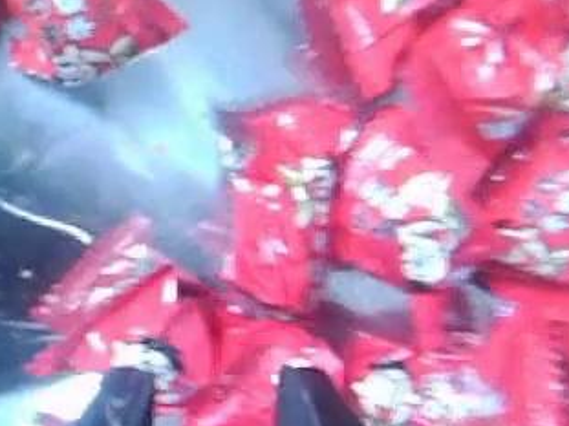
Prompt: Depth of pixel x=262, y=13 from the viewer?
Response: 0.157 metres

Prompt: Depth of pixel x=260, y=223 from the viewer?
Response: 0.154 metres

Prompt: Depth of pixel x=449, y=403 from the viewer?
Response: 0.163 metres

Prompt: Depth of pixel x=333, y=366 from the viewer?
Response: 0.159 metres

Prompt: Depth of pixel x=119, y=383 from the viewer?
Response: 0.108 metres

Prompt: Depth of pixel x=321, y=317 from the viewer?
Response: 0.169 metres

